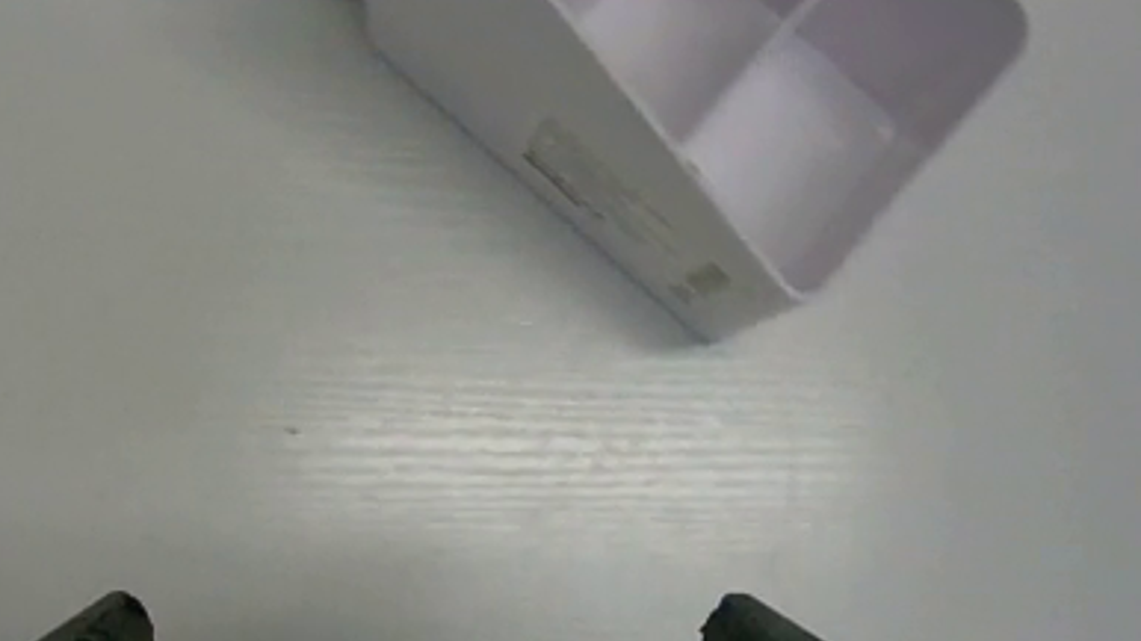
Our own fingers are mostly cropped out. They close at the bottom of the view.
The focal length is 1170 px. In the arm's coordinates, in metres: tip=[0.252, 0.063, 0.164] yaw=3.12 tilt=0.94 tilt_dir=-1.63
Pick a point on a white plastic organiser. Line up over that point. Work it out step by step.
White plastic organiser: pixel (861, 7)
Going straight down, the gripper lands at: (400, 581)
Error right in the picture ~ 0.123 m
Error up in the picture ~ 0.151 m
Picture right, in the arm's axes = (cos(yaw), sin(yaw)) = (cos(3.12), sin(3.12)) = (-1.000, 0.022)
Picture up, in the arm's axes = (-sin(yaw), cos(yaw)) = (-0.022, -1.000)
Move = error right * picture right + error up * picture up = 0.123 * (-1.000, 0.022) + 0.151 * (-0.022, -1.000) = (-0.126, -0.148) m
New position = tip + move = (0.252, 0.063) + (-0.126, -0.148) = (0.126, -0.085) m
Length of the move = sqrt((-0.126)**2 + (-0.148)**2) = 0.194 m
Lined up before the move (within 0.02 m)? 0.194 >= 0.02, so no
